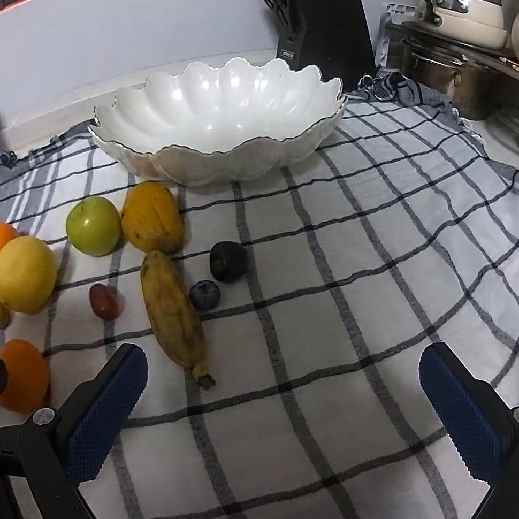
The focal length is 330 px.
If every pixel's x were replaced by width minus x, which side would the banana land on, left or right?
A. right
B. left
Answer: A. right
If a point cloud filter discards everything nearer than a cutoff distance, which of the black knife block seen at x=327, y=33 or the banana could survive while the other is cut?
A. the black knife block
B. the banana
Answer: A. the black knife block
Suppose the picture is drawn on a screen starting at its bottom row. Which shows up first, the black knife block seen at x=327, y=33 or the banana?
A. the black knife block
B. the banana
Answer: B. the banana
Suppose a detector swapped the horizontal pixel positions of the banana and the black knife block seen at x=327, y=33, with x growing rightward. Would the x-value it gives the banana be too large or too small?
A. too small
B. too large
Answer: B. too large
Is `depth(the black knife block seen at x=327, y=33) - depth(the banana)` negative or positive?
A. positive
B. negative
Answer: A. positive
If the arm picks up objects in order from the left of the image to the right, which does it grab first, the blueberry-like fruit seen at x=229, y=258 or the black knife block seen at x=327, y=33?
A. the blueberry-like fruit
B. the black knife block
Answer: A. the blueberry-like fruit
